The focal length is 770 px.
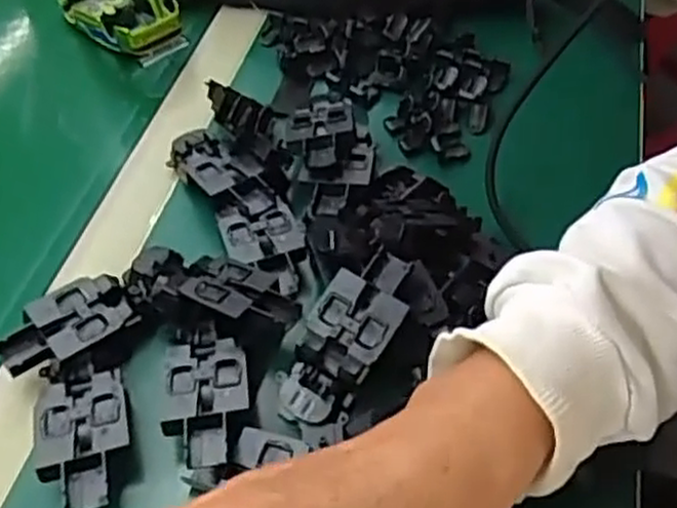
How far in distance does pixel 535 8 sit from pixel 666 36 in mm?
653

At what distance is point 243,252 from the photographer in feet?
1.460

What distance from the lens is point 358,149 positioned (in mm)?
487

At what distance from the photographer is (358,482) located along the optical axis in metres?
0.251

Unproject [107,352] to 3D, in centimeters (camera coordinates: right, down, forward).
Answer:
(-12.5, 5.3, 42.4)

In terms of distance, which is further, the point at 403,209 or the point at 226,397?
the point at 403,209

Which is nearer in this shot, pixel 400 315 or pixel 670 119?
pixel 400 315

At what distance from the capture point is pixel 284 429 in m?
0.412

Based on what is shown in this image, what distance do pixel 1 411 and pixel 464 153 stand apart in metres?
0.318

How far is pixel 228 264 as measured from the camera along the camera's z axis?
436mm

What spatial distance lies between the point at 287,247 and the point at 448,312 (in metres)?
0.101

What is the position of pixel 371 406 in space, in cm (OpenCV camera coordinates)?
(1.7, 7.9, 40.6)

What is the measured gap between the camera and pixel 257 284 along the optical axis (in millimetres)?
430

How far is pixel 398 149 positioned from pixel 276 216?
0.114m

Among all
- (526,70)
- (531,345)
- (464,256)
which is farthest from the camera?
(526,70)

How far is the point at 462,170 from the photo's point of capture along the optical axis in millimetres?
514

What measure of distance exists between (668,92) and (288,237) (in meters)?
1.309

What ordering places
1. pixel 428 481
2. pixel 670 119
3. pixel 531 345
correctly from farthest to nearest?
pixel 670 119 → pixel 531 345 → pixel 428 481

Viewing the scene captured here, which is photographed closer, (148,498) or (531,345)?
(531,345)

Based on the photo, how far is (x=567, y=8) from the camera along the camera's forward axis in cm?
61.2

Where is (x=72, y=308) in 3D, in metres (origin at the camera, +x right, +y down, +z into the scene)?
(-0.146, 0.029, 0.428)

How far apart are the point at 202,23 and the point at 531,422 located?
48.9 cm

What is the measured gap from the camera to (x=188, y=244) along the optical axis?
504 mm
